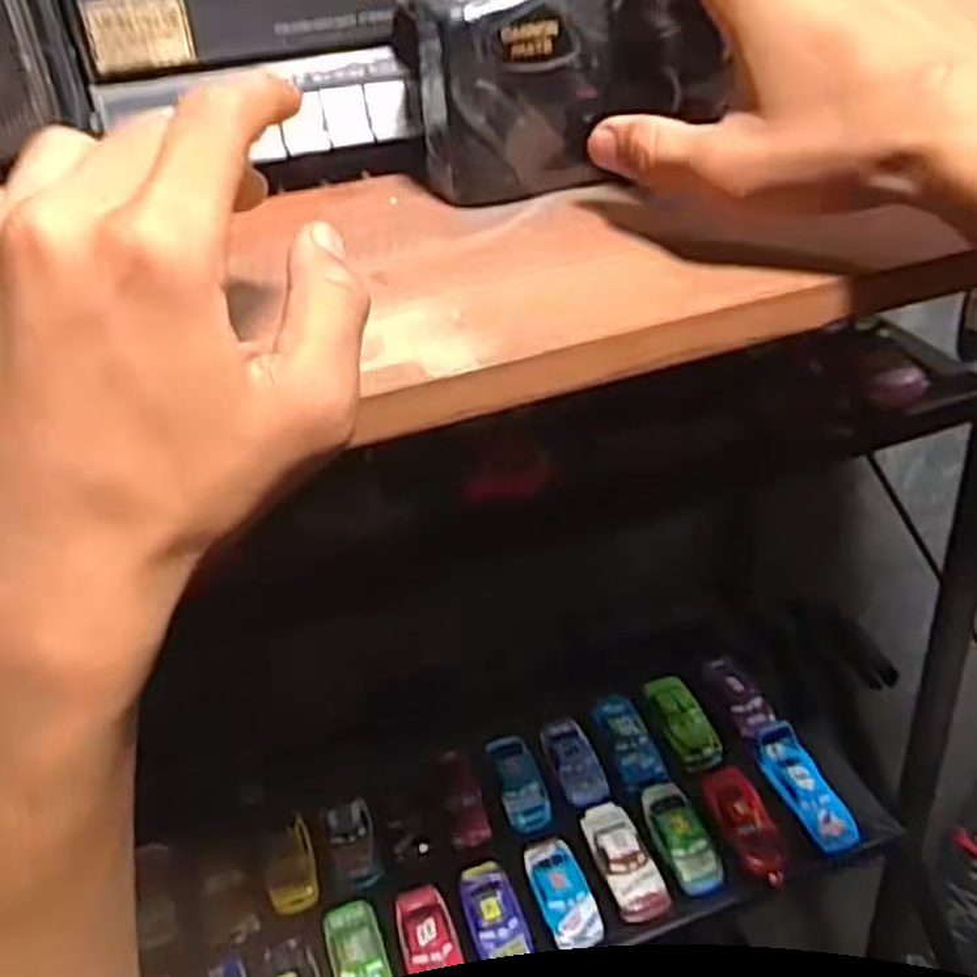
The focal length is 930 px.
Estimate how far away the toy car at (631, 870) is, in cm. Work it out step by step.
Opposite edges: (596, 806), (653, 920)
Real size ≈ 8.9 cm
Size in the image = √((653 - 596)² + (920 - 806)²) = 127 px
Distance from the camera = focal length · real size / size in the image = 930 · 8.9 / 127 = 65.2 cm
